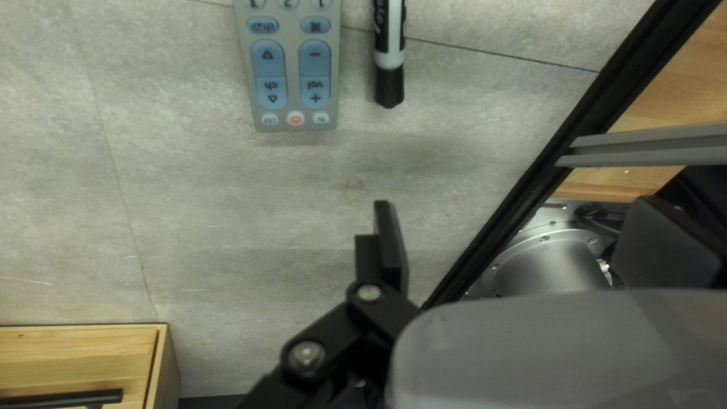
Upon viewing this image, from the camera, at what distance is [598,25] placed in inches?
9.01

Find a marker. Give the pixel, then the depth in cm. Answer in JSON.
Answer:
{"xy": [390, 57], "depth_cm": 21.0}

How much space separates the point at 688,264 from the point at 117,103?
10.60 inches

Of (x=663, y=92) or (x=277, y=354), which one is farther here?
(x=277, y=354)

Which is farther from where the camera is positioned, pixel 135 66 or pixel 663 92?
pixel 663 92

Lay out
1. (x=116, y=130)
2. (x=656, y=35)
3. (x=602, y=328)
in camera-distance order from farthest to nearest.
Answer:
(x=116, y=130) > (x=656, y=35) > (x=602, y=328)

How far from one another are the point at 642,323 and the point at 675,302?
0.43 inches

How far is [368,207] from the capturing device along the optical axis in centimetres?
33.0

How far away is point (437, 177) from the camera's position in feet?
1.023

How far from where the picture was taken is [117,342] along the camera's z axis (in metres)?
0.412

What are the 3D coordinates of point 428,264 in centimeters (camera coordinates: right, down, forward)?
(6.9, 5.8, 41.3)

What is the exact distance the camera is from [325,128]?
0.237 metres

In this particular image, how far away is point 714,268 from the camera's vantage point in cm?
11.2

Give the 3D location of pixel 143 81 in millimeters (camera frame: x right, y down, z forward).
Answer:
(-118, -68, 222)

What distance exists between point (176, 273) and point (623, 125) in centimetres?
38.3

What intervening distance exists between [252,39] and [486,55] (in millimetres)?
131

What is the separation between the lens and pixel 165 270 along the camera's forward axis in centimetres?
36.3

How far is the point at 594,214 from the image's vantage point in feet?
1.173

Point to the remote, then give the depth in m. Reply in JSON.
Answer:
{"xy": [291, 76], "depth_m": 0.206}
